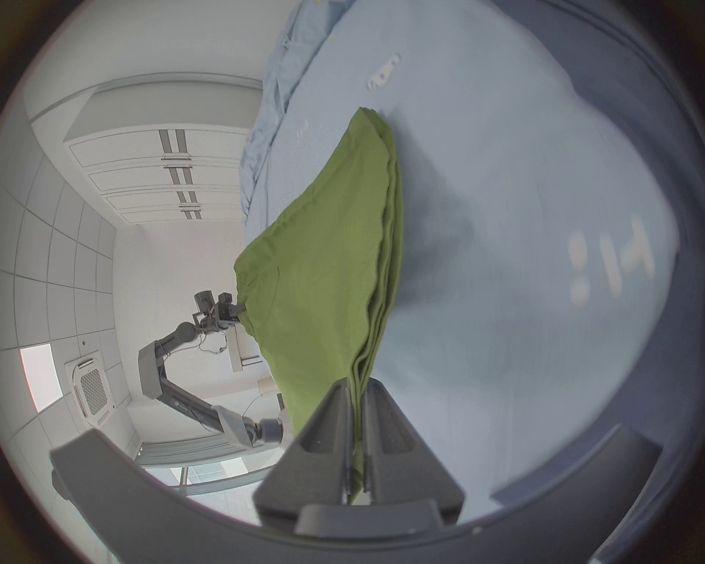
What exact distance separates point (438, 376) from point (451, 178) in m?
0.139

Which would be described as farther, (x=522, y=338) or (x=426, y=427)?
(x=426, y=427)

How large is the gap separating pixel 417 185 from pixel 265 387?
3.690 metres

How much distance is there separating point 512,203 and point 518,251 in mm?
26

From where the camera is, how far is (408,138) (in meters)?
0.129

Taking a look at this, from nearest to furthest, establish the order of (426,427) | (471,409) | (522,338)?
(522,338) < (471,409) < (426,427)

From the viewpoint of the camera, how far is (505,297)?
88mm

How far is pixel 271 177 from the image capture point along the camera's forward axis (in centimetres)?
52.0

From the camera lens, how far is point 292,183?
361mm

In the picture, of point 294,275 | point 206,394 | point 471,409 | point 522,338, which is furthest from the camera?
point 206,394

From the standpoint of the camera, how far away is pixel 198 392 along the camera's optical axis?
2.496 m

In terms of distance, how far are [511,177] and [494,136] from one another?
2.9cm

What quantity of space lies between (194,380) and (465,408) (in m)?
4.021

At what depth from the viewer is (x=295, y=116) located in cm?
35.2

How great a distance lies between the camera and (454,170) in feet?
0.343

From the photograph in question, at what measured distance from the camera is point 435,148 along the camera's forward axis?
0.112 metres

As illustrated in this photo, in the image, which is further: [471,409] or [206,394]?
[206,394]

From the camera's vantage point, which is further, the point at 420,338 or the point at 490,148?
the point at 420,338

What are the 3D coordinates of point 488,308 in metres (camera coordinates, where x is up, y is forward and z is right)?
(-0.015, 0.096, 0.080)

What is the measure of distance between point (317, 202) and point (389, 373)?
19.6 centimetres

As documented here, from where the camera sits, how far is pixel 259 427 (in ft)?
1.516

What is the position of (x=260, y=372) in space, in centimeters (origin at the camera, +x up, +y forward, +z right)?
(-171.7, 324.9, -174.0)

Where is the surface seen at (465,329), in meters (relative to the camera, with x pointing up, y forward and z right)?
(-0.029, 0.109, 0.072)
